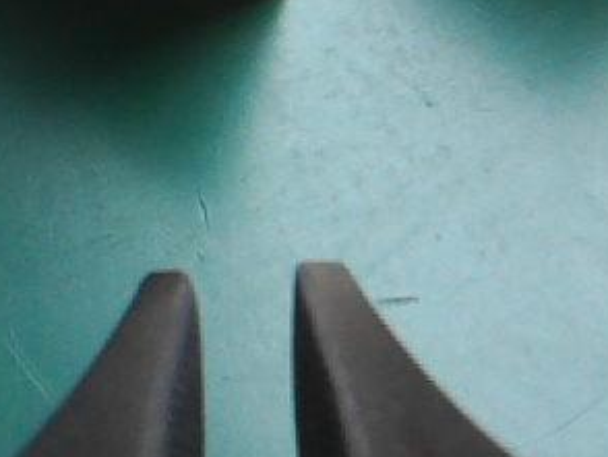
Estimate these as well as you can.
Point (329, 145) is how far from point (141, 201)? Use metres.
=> I'd say 0.048 metres.
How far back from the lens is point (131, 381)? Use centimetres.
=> Roughly 9.3 centimetres.
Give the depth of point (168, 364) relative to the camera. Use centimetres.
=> 9.5 centimetres or so.
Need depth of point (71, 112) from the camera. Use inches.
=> Point (71, 112) sits about 10.2 inches away.
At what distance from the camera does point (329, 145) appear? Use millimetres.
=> About 254 millimetres.
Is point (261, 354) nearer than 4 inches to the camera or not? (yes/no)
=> No.
